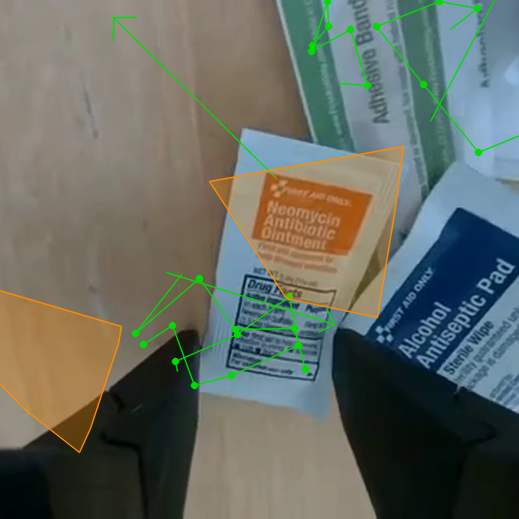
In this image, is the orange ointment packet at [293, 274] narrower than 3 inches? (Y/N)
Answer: Y.
